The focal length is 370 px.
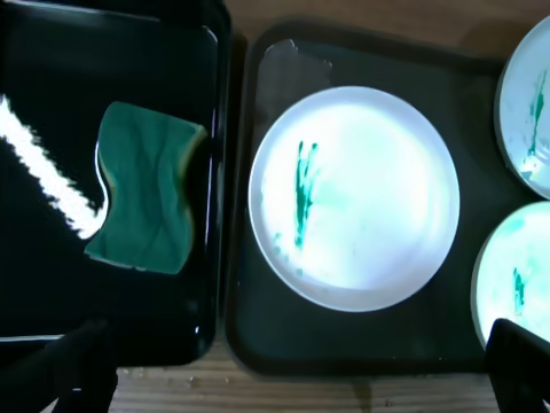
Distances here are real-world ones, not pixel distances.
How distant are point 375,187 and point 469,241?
109 millimetres

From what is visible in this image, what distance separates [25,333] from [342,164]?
273 mm

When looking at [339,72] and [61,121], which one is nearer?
[61,121]

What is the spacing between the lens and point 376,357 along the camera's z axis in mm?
320

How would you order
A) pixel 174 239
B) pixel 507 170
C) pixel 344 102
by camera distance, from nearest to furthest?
pixel 174 239 < pixel 344 102 < pixel 507 170

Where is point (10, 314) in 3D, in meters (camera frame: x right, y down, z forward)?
(-0.189, 0.078, 0.278)

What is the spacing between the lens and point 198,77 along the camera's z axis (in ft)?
1.01

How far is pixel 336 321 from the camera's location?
316 millimetres

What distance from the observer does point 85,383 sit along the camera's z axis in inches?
3.43

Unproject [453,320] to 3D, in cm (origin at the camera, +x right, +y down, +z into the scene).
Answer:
(16.6, 10.6, 33.3)

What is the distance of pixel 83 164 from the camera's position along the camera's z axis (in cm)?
29.1

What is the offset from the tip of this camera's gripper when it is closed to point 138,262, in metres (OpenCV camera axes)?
(-0.101, 0.005, 0.171)

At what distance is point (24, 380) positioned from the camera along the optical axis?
0.07 metres

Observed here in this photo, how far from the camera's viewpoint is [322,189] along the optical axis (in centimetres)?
31.7

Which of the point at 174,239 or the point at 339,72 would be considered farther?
the point at 339,72

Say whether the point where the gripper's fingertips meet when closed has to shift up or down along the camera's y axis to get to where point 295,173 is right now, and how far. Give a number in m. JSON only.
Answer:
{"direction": "up", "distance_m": 0.061}

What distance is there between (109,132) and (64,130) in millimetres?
51

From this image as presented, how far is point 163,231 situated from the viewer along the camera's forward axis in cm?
26.9

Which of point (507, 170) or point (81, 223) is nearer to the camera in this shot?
point (81, 223)

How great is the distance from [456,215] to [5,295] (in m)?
0.36

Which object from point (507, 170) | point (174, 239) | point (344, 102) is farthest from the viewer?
point (507, 170)

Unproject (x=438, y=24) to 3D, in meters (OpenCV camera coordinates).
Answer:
(0.158, -0.176, 0.348)

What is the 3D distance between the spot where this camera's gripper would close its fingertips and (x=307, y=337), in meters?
0.23

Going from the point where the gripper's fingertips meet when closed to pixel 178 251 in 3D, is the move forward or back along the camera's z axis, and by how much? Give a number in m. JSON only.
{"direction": "forward", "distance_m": 0.176}

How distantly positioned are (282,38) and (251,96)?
0.06m

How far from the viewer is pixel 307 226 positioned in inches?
12.30

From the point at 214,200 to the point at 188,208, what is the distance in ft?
0.09
